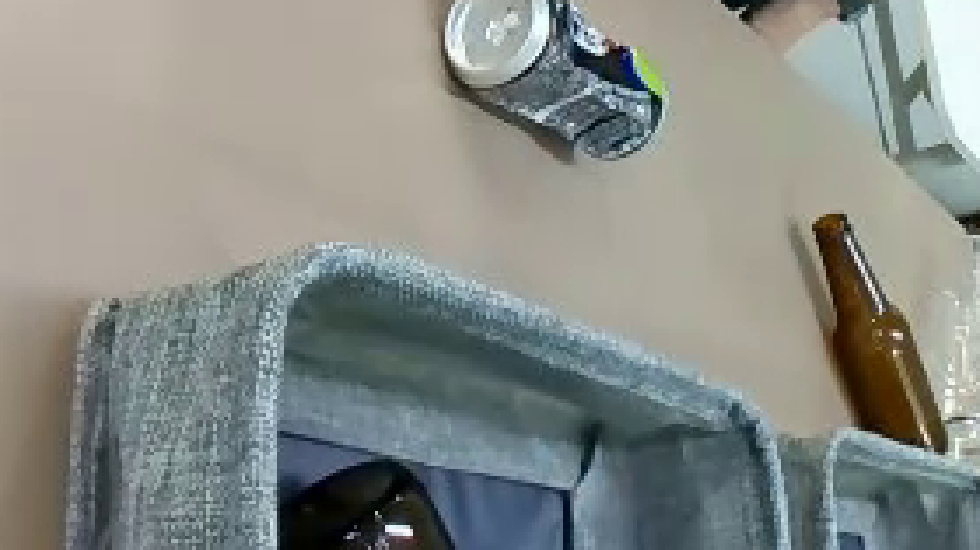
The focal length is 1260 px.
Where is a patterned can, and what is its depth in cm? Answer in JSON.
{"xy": [526, 50], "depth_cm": 50.1}
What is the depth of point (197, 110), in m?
0.39
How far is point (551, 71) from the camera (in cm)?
51.5
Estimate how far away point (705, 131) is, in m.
0.76
